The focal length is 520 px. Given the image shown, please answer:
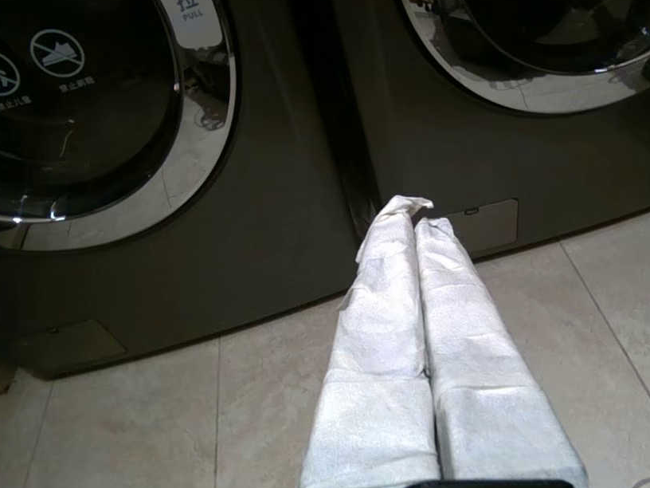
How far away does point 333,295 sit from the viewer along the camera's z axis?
1024 millimetres

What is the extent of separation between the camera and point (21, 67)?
25.23 inches

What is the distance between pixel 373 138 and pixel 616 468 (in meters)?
0.59

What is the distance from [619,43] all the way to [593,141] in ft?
0.55

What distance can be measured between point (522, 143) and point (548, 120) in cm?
5.1

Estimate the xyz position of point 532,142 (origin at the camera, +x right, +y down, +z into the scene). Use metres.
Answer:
(0.329, -0.162, 0.806)

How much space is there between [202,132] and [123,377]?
1.872 ft

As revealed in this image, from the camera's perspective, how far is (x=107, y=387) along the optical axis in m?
1.03

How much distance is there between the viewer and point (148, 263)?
2.852 ft

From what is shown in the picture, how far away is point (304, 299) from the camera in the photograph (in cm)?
100.6

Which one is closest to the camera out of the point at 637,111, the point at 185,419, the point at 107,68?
the point at 107,68

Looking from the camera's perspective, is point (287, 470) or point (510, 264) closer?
point (287, 470)

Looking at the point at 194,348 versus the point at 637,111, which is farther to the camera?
the point at 194,348

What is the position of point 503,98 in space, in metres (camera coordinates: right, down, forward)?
(0.256, -0.209, 0.735)

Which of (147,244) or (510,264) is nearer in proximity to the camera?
(147,244)

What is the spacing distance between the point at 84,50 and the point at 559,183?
739 millimetres

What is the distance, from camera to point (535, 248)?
3.244 ft

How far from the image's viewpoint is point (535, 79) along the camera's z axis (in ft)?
2.36

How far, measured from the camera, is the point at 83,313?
36.53 inches

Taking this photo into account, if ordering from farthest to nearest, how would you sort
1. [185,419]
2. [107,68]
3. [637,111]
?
[185,419] > [637,111] > [107,68]

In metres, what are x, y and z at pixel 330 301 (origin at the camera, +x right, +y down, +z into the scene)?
(0.011, 0.113, 1.033)

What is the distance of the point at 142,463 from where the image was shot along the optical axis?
0.90m

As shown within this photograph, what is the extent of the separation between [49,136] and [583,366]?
0.85 m
